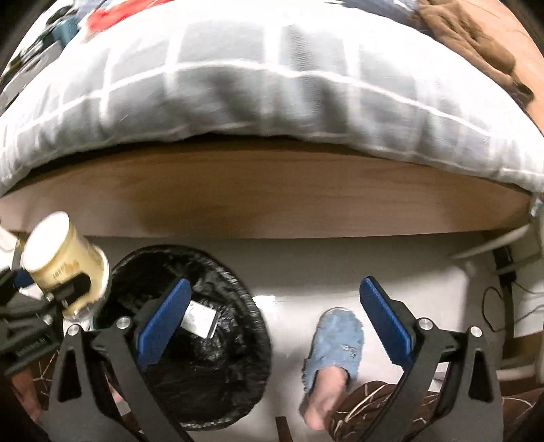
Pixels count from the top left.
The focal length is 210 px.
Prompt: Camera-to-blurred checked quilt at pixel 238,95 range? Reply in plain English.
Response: Maybe 0.085 meters.

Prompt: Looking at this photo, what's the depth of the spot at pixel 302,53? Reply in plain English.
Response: About 0.073 meters.

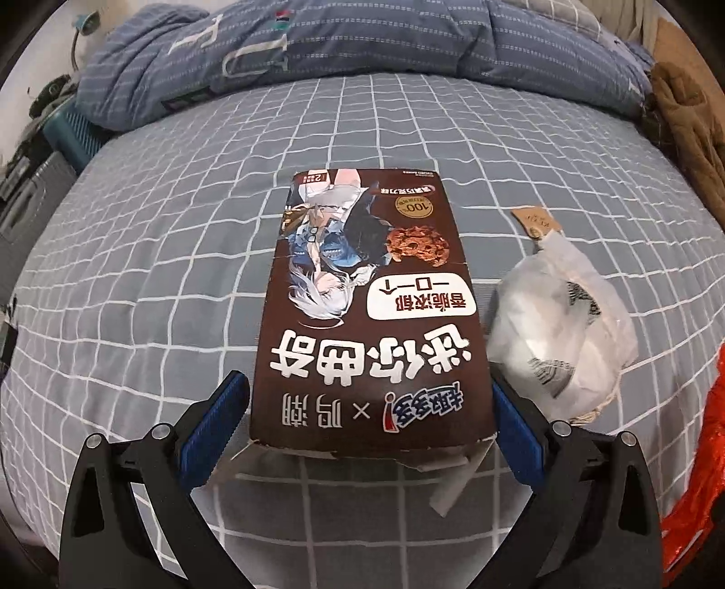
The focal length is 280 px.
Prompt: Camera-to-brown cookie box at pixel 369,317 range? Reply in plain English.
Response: Maybe 0.107 meters.

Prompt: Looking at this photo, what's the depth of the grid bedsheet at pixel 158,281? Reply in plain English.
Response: About 0.183 meters.

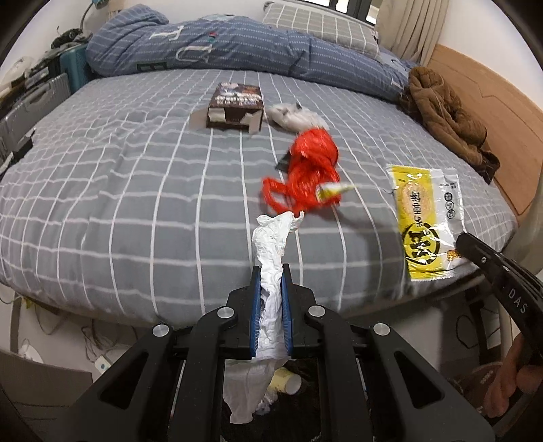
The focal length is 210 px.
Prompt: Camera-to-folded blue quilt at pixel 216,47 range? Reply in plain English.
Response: Maybe 0.579 meters.

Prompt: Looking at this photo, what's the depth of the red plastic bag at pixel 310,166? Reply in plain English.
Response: About 0.233 meters.

